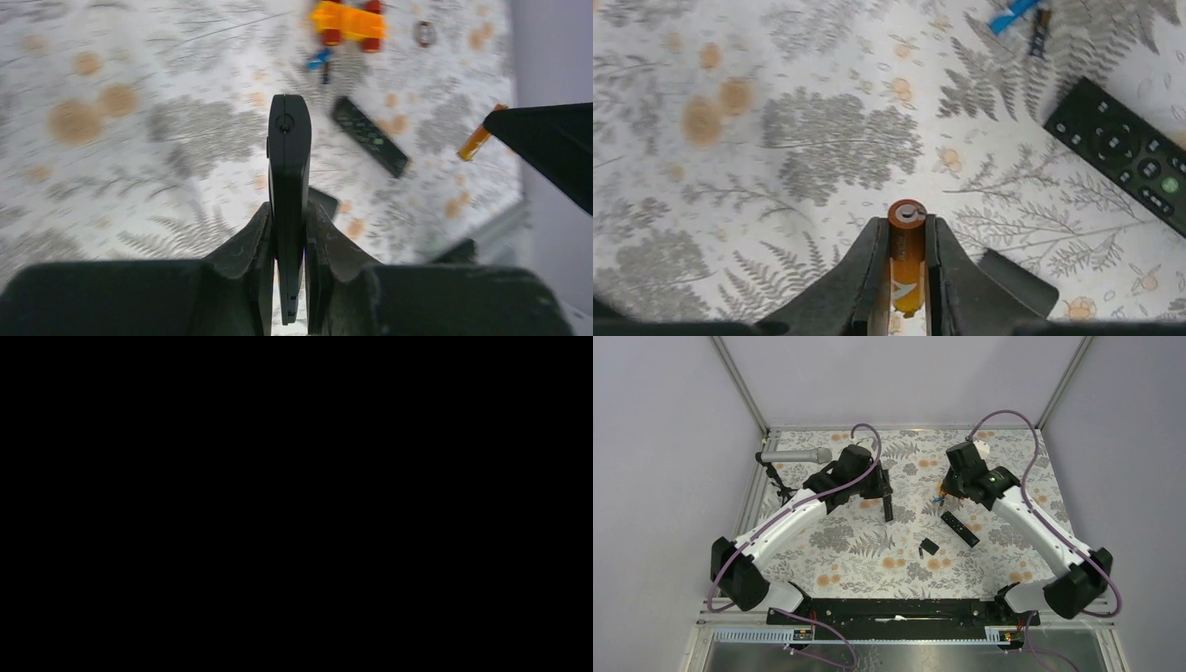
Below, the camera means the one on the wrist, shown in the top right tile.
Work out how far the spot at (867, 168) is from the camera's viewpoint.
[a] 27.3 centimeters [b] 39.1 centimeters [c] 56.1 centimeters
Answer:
b
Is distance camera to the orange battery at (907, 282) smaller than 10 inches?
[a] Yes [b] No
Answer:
a
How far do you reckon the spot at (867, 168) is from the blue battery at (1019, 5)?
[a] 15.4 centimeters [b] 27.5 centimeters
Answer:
a
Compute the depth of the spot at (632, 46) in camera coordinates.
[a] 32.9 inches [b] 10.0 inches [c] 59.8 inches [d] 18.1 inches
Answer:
d
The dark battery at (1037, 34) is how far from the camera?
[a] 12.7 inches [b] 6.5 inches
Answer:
a
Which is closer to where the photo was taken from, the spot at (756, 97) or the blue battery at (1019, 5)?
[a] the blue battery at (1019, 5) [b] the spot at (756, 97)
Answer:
a
